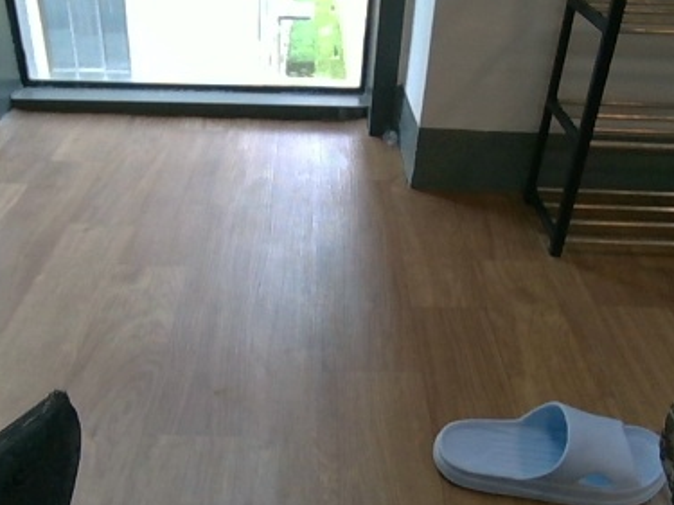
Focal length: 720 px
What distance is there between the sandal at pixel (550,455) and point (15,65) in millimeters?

About 1494 millimetres

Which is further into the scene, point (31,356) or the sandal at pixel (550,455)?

Point (31,356)

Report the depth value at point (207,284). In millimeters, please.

About 1025 millimetres

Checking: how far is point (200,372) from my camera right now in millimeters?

About 858 millimetres

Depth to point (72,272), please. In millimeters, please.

About 1037 millimetres

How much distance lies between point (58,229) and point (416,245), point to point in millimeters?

About 580 millimetres

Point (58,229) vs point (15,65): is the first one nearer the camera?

Yes

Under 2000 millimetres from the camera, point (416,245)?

Yes

